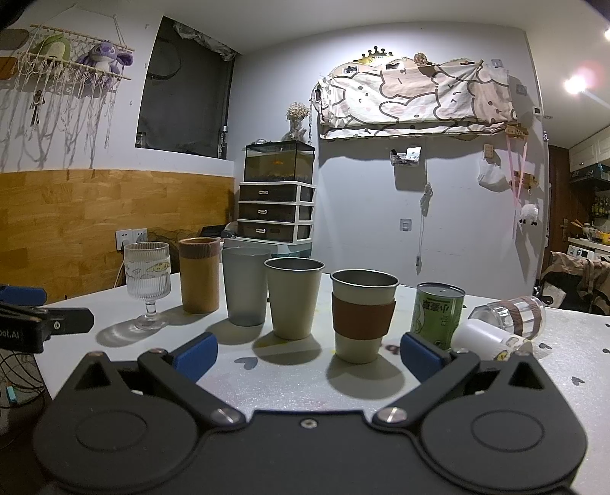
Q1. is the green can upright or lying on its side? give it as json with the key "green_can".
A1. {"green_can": "upright"}

Q2. Depth estimate for the green can seen at (439, 313), please. Roughly is fine.
A2. Looks like 14 inches.

Q3. From where the camera sits, does the white table seen at (289, 385) lie nearer than the grey tumbler seen at (244, 286)?
A3. yes

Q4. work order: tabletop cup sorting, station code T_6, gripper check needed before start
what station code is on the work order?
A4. the station code on the work order is T_6.

Q5. Depth to the beige cup seen at (293, 298), please. Roughly is fine.
A5. It's roughly 15 inches from the lens.

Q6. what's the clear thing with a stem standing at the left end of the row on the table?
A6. it's a glass goblet.

Q7. how far the white table seen at (289, 385) from the sleeved cup seen at (361, 316)
Roughly is fine.
A7. Around 4 inches.

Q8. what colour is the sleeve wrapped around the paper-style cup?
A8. reddish brown

